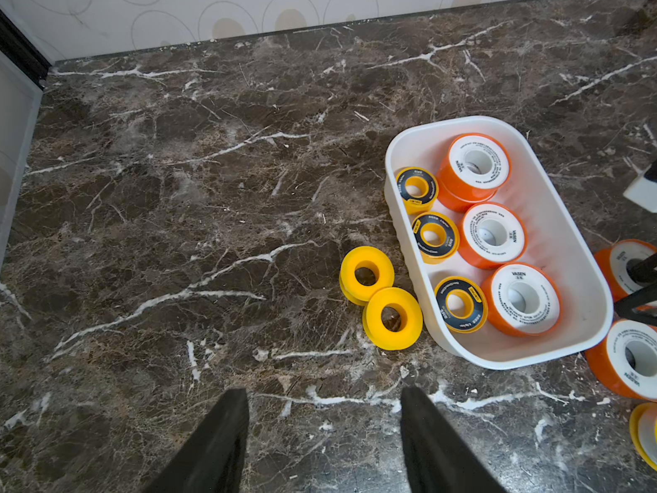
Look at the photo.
**Question:** Give me the side offset to the white storage box at <553, 196>, measured from the fingertips. In centimeters, please. Return JSON. Positive means left.
**Answer:** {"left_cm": -23.8}

**Question:** Approach-axis distance from fingertips to the orange-rimmed spool at <617, 256>, please. In centimeters, please. Return JSON.
**Answer:** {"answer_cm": 20.7}

**Question:** Which side would I find the orange-rimmed spool at <617, 256> on relative to my fingers, left or right? Return JSON.
**Answer:** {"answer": "right"}

**Question:** If the hand keeps moving straight where it points, how far until the fingertips are level with the white storage box at <553, 196> (centimeters)? Return JSON.
**Answer:** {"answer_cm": 21.5}

